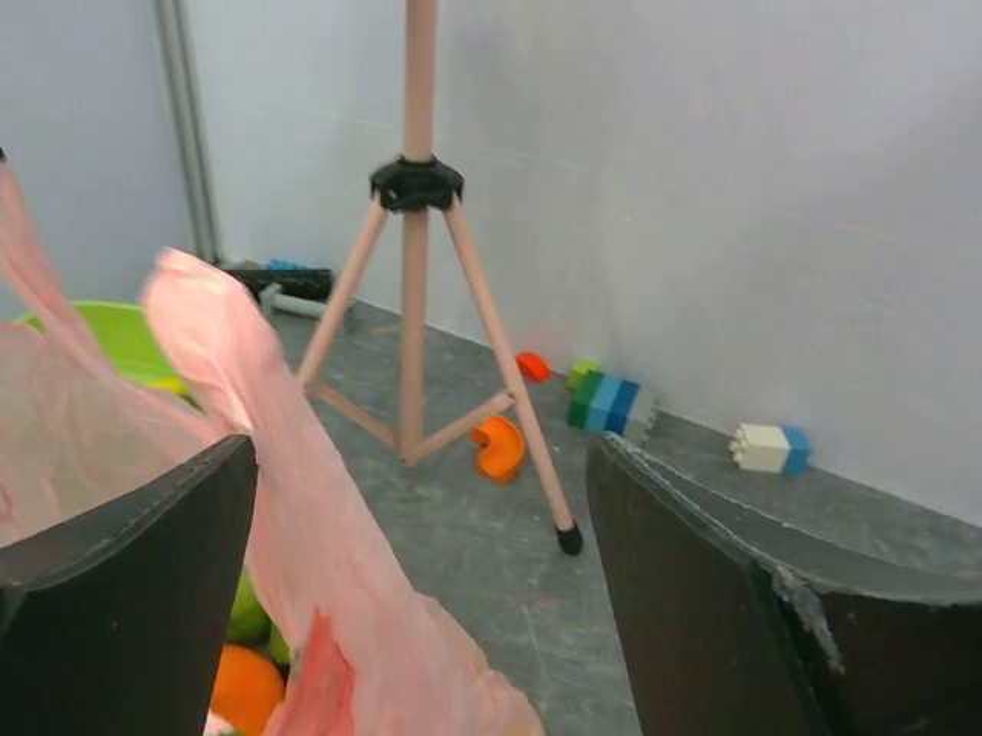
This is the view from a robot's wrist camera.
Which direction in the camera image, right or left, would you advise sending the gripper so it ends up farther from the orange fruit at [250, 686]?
right

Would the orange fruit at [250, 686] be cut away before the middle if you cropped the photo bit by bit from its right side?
no

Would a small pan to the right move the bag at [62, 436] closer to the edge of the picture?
yes

